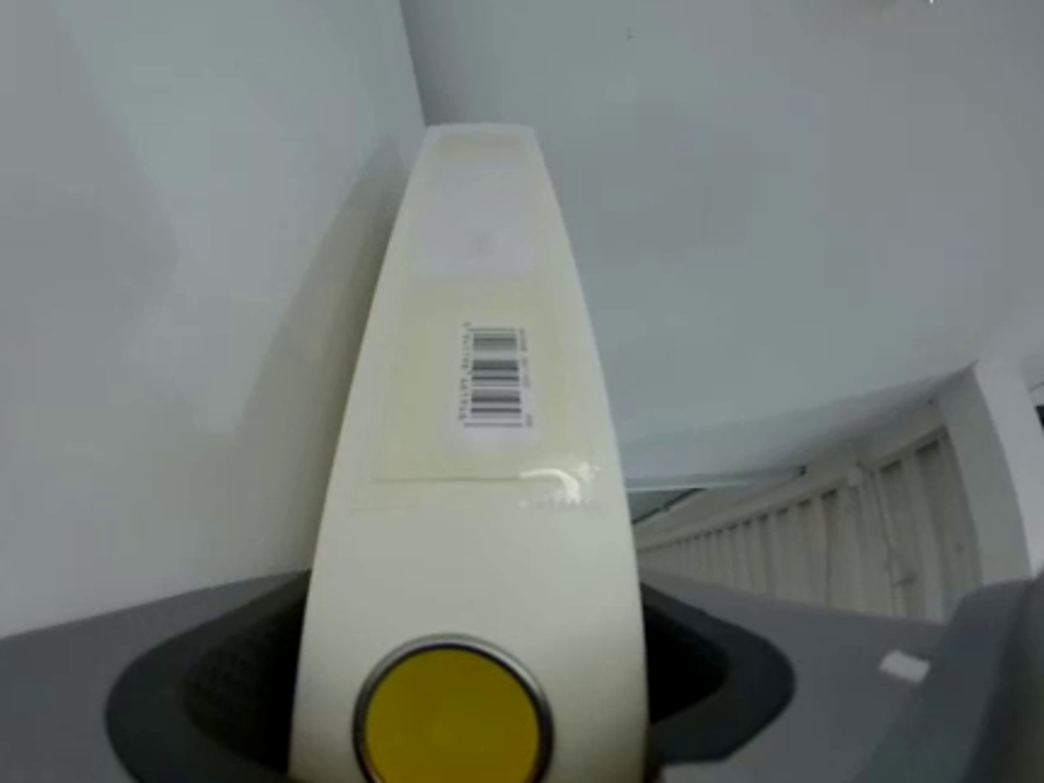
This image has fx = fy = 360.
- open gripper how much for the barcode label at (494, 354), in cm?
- Around 2.2 centimetres across.
